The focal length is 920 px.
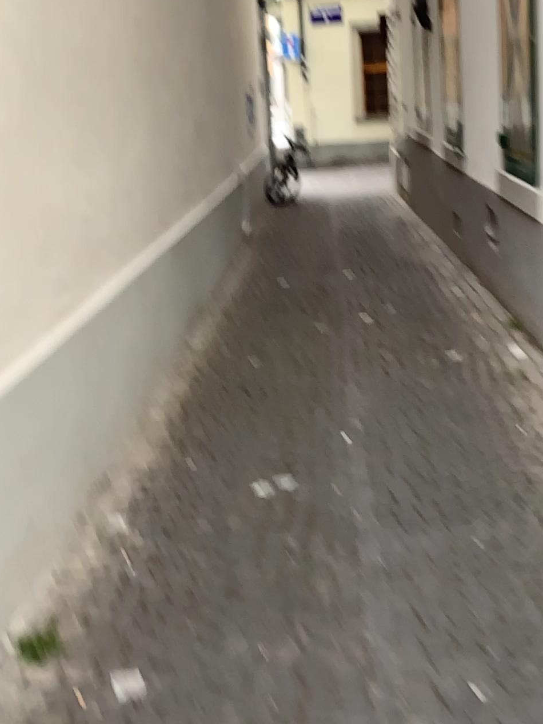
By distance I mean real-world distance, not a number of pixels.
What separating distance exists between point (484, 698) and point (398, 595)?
55 cm

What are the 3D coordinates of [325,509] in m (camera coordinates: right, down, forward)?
(0.20, 0.55, 3.49)

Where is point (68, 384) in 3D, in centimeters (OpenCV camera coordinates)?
(-72, 8, 334)

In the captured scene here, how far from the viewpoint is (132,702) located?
7.97 feet

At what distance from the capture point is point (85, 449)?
3533mm

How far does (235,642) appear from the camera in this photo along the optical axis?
2.67m

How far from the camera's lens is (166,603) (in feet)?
9.46

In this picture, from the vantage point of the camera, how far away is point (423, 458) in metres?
3.89

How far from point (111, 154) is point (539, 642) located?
277 cm

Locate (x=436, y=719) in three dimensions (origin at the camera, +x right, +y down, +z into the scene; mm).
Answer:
(404, 869, 2291)

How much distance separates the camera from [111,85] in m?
4.17

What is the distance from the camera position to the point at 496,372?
4869 mm

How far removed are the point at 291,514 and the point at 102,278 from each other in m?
1.29

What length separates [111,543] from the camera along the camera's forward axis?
3.27 metres

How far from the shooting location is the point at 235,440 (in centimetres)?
423
